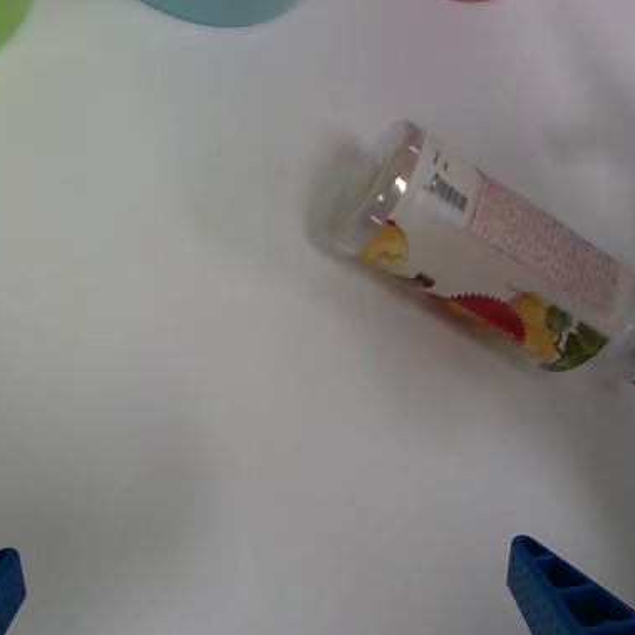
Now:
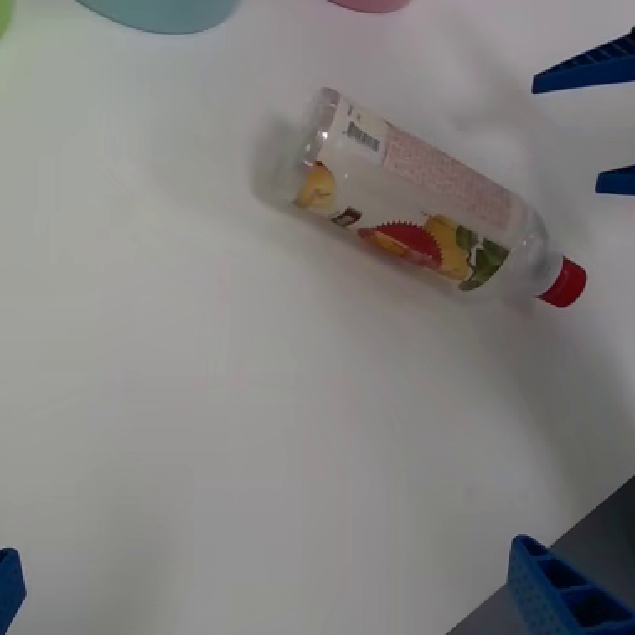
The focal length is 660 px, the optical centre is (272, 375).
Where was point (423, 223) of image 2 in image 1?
[508, 299]
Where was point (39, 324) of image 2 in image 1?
[39, 406]
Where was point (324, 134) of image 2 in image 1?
[402, 185]
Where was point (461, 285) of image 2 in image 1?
[544, 365]
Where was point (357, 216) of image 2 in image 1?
[430, 283]
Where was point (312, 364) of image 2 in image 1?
[358, 456]
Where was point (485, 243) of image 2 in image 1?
[580, 328]
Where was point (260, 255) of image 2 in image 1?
[308, 317]
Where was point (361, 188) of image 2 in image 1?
[438, 254]
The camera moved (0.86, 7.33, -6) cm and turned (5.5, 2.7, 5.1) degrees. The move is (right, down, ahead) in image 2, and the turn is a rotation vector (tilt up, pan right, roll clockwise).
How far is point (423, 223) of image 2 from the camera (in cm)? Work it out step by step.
Match in image 1: (508, 299)
Lens distortion: small
Without the rotation = (508, 299) rotated by (-5.5, -2.7, -5.1) degrees = (467, 344)
Parallax in y = 344 - 223 = 121 px
Pixels from centre = 344 - 375 = -31 px
Depth = (focal length * move down - pixels from centre * move ahead) / parallax = (660 * 7.33 - (-31) * (-6)) / 121 = (4837.8 - 186) / 121 = 4651.8 / 121 = 38.4 cm
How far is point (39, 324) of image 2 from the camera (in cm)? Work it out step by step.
Match in image 1: (39, 406)
Lens distortion: small
Without the rotation = (39, 406) rotated by (-5.5, -2.7, -5.1) degrees = (7, 494)
Parallax in y = 494 - 324 = 170 px
Pixels from centre = 494 - 375 = 119 px
Depth = (focal length * move down - pixels from centre * move ahead) / parallax = (660 * 7.33 - 119 * (-6)) / 170 = (4837.8 - (-714)) / 170 = 5551.8 / 170 = 32.7 cm
